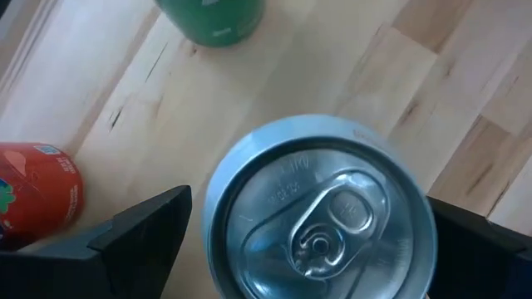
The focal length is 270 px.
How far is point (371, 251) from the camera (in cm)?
6.8
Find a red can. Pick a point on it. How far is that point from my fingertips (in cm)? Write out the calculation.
Where the fingertips would meet: pixel (292, 199), depth ≈ 11.0 cm
Red can: pixel (41, 186), depth ≈ 15.3 cm
Ahead = object depth − fingertip depth = 15.3 − 11.0 = 4.3 cm
Right of the fingertips ≈ -14.0 cm
Down from the fingertips ≈ 0.1 cm
Distance = √(ahead² + right² + down²) = √(4.3² + (-14.0)² + 0.1²) = 14.6 cm
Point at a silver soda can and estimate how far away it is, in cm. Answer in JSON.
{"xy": [320, 228], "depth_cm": 6.7}
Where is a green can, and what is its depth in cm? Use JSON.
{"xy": [217, 22], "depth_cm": 14.1}
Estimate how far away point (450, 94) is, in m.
0.181
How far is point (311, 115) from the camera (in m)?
0.184
